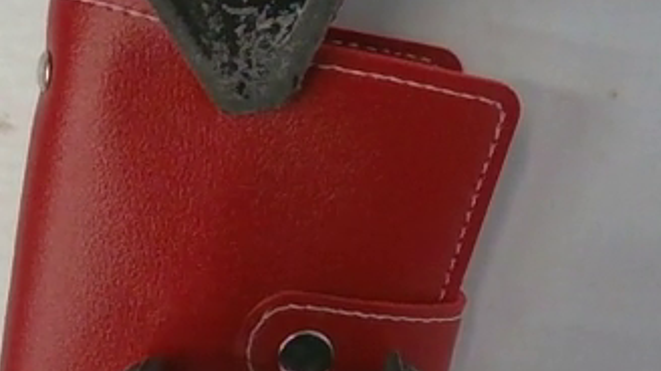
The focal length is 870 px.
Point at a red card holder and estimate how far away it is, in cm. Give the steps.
Position in the image: (224, 234)
Edges: (15, 264), (452, 348)
Apparent size = √((452 − 15)² + (348 − 264)²) = 445 px
Actual size ≈ 7.6 cm
Distance from the camera = focal length × actual size / apparent size = 870 × 7.6 / 445 = 14.9 cm
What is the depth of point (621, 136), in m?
0.168
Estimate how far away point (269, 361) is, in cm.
14.7
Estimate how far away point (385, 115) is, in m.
0.137
